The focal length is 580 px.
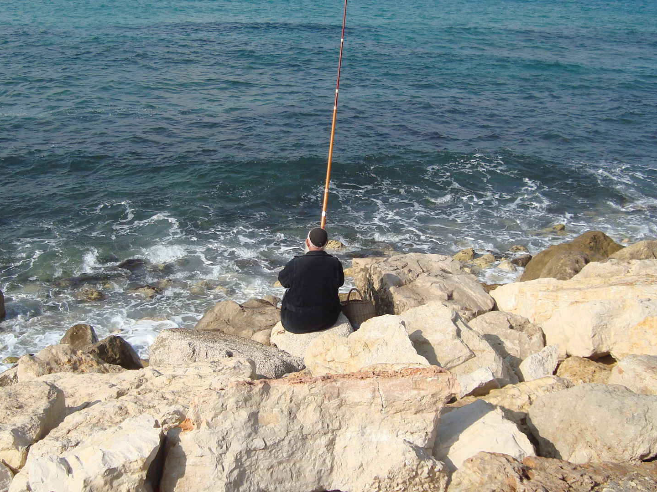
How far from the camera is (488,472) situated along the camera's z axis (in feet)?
10.7

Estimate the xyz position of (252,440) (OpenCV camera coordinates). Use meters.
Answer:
(-0.42, 1.09, 3.22)

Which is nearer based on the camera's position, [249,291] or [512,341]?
[512,341]

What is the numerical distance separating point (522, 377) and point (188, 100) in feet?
55.1

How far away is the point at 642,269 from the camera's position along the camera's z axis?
265 inches

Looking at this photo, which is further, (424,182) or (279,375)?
(424,182)

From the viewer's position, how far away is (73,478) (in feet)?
9.64

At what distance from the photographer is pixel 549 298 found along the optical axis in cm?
610

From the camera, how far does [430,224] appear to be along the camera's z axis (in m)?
12.7

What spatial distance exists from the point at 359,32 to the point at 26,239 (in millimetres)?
24968

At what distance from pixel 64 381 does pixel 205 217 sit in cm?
805

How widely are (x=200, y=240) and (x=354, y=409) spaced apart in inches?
338

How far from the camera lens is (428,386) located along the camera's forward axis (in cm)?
343

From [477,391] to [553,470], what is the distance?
3.59 feet

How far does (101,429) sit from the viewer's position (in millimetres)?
3467

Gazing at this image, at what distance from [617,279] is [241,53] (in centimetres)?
2249

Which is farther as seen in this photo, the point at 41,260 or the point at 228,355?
the point at 41,260

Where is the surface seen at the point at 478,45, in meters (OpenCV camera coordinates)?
(7.68, -10.29, 30.12)

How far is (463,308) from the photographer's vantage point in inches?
249

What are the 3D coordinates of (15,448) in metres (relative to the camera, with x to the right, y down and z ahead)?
(-1.85, 1.20, 3.35)

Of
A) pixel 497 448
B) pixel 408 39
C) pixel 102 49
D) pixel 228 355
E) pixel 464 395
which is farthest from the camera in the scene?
pixel 408 39

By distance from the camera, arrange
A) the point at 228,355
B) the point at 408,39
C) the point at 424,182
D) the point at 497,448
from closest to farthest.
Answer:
the point at 497,448 → the point at 228,355 → the point at 424,182 → the point at 408,39

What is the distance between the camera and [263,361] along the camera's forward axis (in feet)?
16.4
